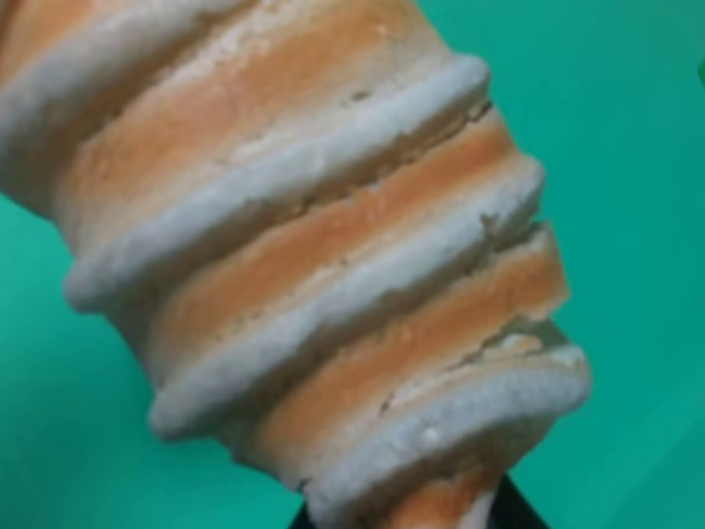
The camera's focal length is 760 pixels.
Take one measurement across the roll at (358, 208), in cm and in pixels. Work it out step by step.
Actual size ≈ 5.5 cm
Edges: (137, 356), (499, 115)
Apparent size = √((499 − 137)² + (356 − 115)²) = 435 px
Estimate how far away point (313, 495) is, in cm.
9.0
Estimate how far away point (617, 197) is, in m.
0.36
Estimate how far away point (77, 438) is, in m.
0.33
